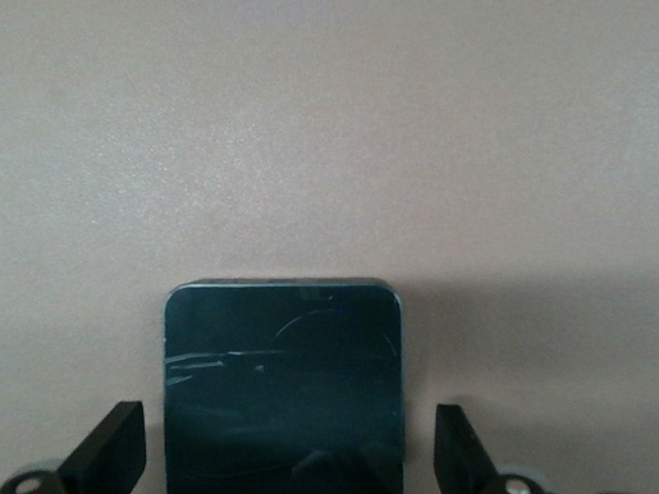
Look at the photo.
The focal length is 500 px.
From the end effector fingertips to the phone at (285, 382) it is 23mm.
